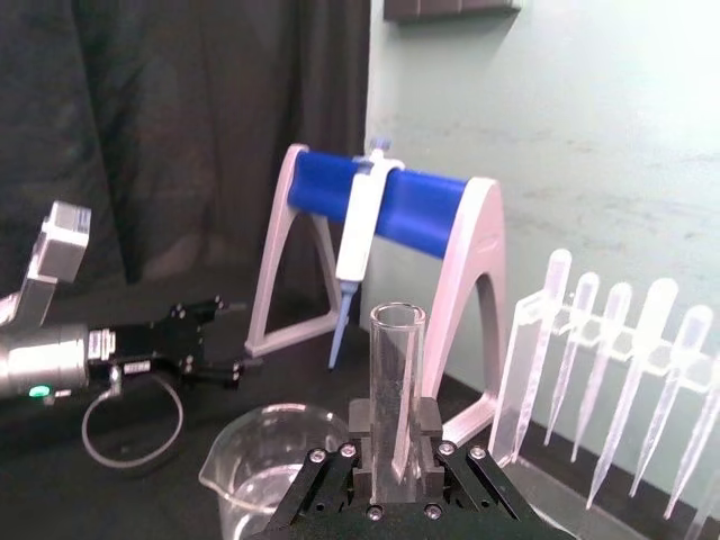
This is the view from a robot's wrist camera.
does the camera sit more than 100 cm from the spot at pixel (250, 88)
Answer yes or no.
No
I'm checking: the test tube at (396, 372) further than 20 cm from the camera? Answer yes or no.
No
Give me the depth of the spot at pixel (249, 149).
85.2 cm
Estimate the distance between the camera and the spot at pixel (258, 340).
60.7 cm
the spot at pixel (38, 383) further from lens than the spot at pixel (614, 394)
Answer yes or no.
No
